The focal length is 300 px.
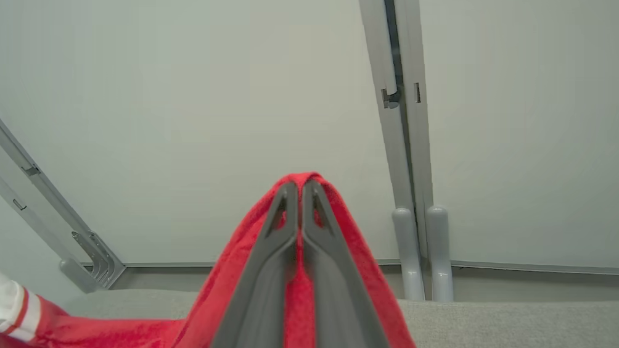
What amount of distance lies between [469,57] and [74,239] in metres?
1.156

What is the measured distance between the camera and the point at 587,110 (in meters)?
0.484

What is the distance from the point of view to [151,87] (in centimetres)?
62.3

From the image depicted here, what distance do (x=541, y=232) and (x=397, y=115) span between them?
0.383 metres

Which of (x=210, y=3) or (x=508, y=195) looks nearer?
(x=210, y=3)

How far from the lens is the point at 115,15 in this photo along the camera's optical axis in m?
0.547

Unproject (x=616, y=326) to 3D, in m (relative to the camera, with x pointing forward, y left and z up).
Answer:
(0.283, -0.283, -0.140)

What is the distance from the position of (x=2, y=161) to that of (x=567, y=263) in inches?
55.58

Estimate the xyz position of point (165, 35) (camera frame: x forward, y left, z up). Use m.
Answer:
(0.554, 0.277, 0.267)

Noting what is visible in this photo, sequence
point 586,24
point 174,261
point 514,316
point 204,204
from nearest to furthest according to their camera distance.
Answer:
1. point 514,316
2. point 586,24
3. point 204,204
4. point 174,261

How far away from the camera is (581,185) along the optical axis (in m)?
0.553

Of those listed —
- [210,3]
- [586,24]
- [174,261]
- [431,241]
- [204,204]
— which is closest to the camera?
[586,24]

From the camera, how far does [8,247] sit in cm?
72.3

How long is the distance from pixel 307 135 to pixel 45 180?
0.858 meters

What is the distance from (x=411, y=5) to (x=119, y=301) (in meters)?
0.684

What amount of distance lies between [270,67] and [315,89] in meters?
0.093

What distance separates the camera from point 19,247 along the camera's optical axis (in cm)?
74.8

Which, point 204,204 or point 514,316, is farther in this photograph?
point 204,204

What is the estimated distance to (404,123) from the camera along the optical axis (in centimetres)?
56.9

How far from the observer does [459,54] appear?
0.484 m

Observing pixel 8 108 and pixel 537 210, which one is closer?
pixel 537 210

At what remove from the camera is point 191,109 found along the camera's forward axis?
63.6cm

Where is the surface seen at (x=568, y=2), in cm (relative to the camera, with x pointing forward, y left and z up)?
(41.5, -35.5, 23.6)
